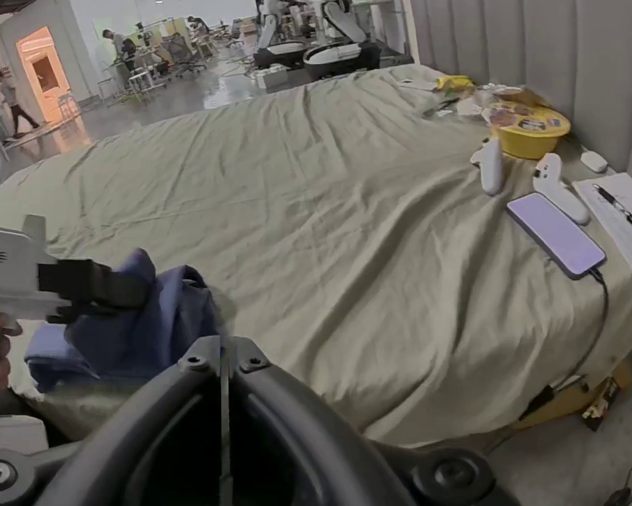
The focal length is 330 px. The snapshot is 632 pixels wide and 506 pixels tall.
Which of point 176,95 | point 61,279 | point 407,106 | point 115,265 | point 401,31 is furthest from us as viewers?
point 176,95

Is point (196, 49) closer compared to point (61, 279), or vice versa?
point (61, 279)

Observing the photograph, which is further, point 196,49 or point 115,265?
point 196,49

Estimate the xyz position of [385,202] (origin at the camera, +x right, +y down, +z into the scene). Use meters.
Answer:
(0.110, -0.075, 0.505)

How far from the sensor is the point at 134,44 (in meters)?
4.653

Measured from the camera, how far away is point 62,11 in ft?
13.167

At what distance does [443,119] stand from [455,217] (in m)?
0.369

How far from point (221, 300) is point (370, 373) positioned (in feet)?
0.653

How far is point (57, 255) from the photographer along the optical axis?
19.04 inches

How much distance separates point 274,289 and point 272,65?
12.702ft

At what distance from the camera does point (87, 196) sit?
26.24 inches

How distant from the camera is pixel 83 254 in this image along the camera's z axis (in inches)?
19.02

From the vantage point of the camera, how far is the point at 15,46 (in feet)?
13.062

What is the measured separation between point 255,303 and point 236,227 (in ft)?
0.528

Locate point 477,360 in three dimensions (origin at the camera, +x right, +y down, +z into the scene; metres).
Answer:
(0.165, 0.108, 0.300)

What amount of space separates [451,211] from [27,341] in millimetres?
646

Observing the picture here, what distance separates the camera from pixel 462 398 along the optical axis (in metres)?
0.294

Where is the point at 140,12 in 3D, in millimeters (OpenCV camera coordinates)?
(-3586, -5289, 5060)

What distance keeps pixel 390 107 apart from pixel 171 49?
20.167ft

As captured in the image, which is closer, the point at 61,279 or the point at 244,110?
the point at 61,279

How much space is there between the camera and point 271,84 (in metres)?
3.235

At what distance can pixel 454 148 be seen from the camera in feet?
1.961

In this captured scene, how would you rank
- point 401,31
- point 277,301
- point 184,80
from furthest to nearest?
point 184,80, point 401,31, point 277,301
